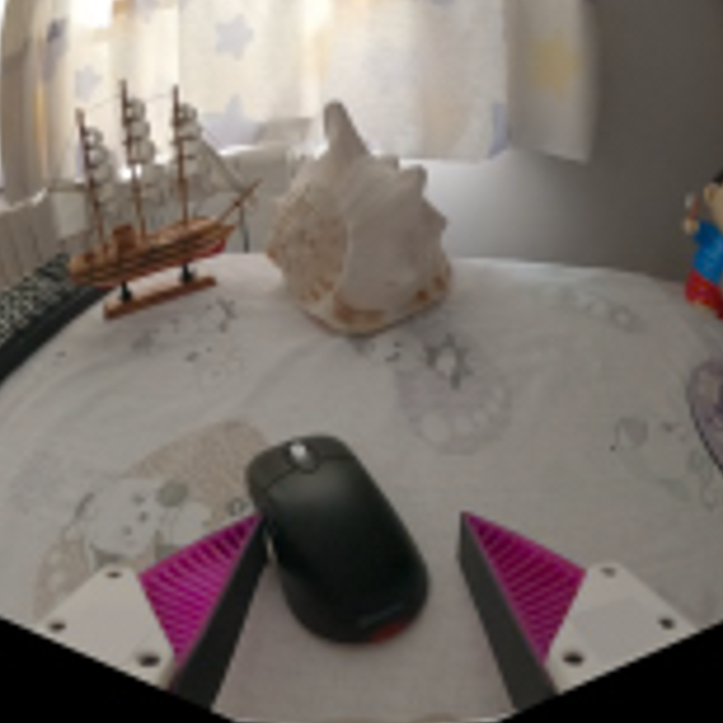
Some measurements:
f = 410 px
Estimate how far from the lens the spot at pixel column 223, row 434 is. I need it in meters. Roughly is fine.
roughly 0.26 m
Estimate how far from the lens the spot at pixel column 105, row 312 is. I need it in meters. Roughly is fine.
roughly 0.37 m
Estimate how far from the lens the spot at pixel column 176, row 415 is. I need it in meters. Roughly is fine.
roughly 0.27 m
